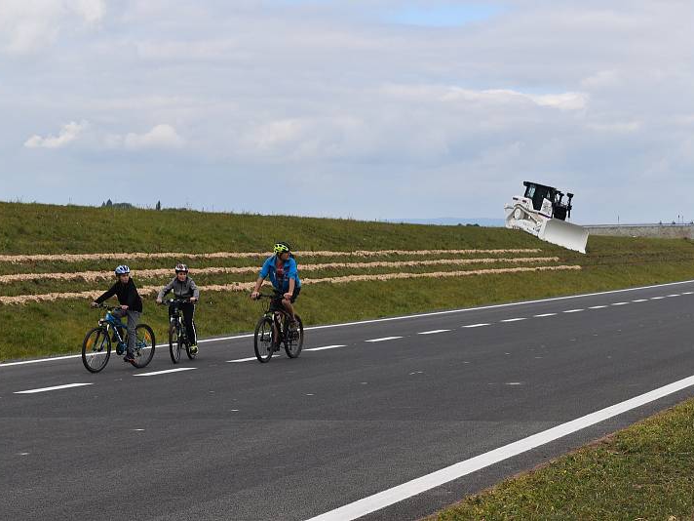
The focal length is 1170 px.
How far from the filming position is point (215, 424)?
1118 cm

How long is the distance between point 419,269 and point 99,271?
18223 mm

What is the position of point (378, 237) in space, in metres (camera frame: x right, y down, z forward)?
(1.48, -1.07, 54.64)

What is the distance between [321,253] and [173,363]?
2759 cm

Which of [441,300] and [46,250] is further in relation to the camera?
[441,300]

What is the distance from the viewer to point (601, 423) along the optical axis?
11029 mm

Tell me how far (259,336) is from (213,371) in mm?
1529

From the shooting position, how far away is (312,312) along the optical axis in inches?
1315

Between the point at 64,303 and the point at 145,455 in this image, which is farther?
the point at 64,303

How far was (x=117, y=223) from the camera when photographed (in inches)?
1589

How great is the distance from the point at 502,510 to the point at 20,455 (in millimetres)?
4402

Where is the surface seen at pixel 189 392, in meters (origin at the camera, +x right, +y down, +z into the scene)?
(-1.88, 1.58, 13.95)

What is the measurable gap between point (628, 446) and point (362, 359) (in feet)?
30.9

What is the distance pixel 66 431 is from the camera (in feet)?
35.5

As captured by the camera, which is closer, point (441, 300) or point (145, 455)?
point (145, 455)

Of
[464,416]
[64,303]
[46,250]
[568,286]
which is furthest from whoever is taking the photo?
[568,286]

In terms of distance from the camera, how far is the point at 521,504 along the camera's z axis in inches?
280

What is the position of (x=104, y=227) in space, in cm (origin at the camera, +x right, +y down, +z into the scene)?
(-807, -109, 3899)

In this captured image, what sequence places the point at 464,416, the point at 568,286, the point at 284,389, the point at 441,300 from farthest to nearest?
the point at 568,286, the point at 441,300, the point at 284,389, the point at 464,416

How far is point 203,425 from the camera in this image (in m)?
11.1

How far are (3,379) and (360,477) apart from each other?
8.97 metres

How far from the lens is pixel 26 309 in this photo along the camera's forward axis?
2577cm

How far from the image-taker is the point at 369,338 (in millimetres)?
23027
